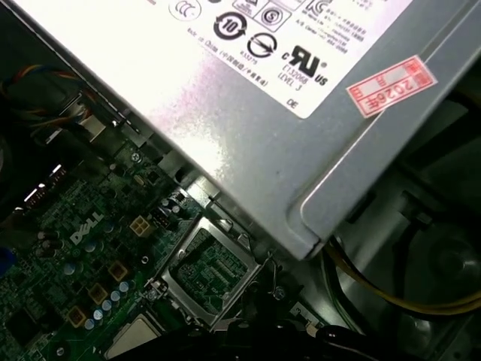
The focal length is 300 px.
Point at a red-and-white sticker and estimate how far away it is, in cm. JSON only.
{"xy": [409, 77], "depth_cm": 5.4}
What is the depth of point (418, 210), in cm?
19.0
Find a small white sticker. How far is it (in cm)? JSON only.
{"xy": [294, 48], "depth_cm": 5.8}
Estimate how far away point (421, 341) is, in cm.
17.4
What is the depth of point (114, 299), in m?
0.18
